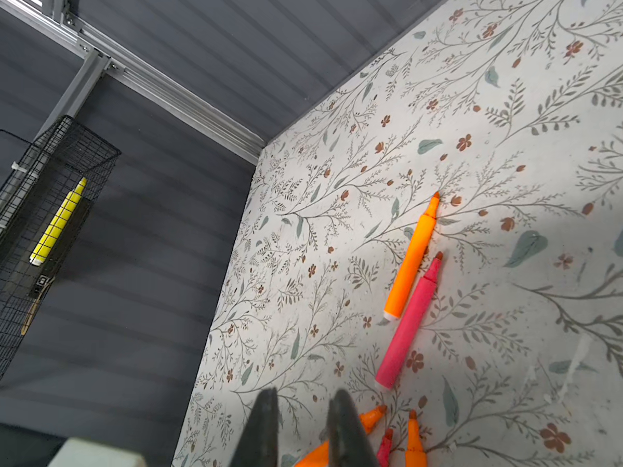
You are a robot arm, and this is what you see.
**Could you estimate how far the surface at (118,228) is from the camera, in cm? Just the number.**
64.3

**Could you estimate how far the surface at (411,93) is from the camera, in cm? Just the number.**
44.1

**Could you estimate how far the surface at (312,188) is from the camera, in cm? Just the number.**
55.4

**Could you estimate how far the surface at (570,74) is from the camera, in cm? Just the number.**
28.4

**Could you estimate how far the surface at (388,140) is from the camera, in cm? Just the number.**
44.5

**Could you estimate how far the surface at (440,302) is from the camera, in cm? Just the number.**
30.4

